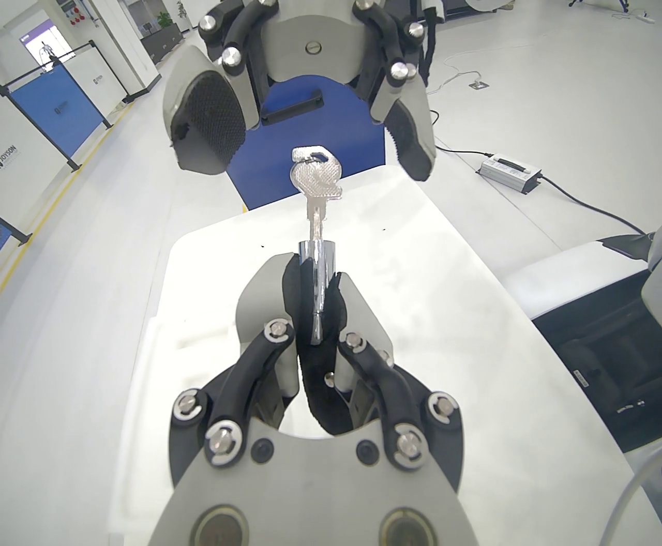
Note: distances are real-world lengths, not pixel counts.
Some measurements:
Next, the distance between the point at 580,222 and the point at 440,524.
They're about 154.4cm apart.
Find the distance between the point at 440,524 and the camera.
It's 4.6cm away.
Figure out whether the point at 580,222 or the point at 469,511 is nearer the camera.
The point at 469,511 is closer.
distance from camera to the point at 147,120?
About 357.7cm.
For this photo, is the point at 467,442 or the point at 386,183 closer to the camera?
The point at 467,442, I think.
